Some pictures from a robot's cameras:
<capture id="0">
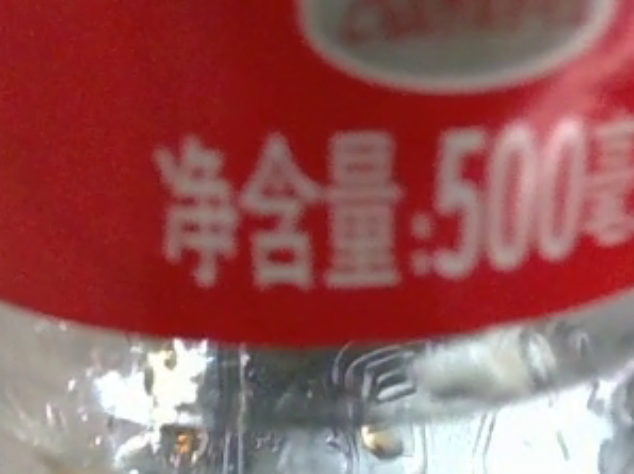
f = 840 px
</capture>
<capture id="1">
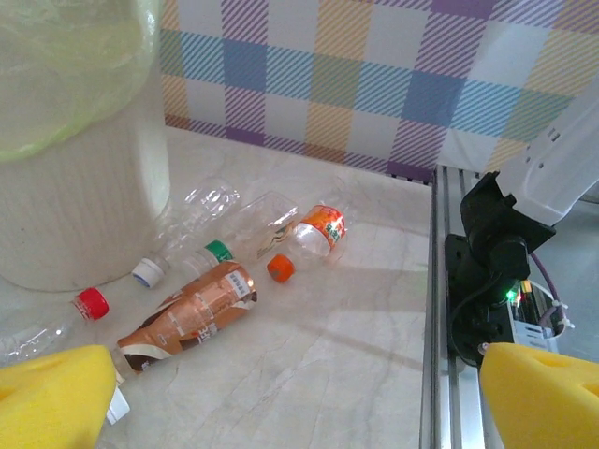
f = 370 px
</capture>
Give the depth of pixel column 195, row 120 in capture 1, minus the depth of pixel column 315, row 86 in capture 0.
751 mm.
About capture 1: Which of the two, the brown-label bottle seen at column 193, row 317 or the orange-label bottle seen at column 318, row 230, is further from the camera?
The orange-label bottle.
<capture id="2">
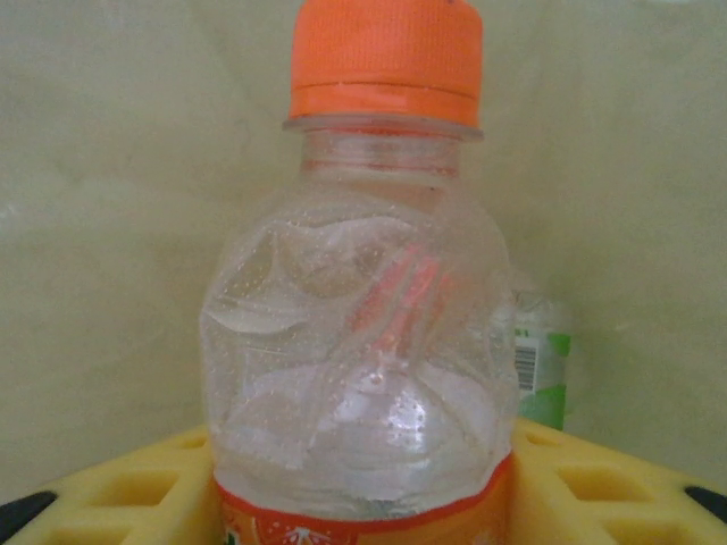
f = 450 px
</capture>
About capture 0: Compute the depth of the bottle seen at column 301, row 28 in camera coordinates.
52 mm.
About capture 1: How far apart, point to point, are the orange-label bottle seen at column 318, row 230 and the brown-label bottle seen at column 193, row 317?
184 mm.
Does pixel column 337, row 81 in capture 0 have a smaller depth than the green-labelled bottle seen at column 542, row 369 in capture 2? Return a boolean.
True
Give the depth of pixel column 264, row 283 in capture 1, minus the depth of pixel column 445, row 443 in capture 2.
387 mm.
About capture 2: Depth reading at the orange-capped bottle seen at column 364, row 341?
67 mm.
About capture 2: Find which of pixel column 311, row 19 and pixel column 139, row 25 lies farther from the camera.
Pixel column 139, row 25.
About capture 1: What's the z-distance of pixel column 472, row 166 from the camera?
689 mm.
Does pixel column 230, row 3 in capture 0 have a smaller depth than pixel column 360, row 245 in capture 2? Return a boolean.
True
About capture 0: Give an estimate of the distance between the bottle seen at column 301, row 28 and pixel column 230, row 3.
4 mm.
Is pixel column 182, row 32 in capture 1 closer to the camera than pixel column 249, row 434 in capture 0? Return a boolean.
False
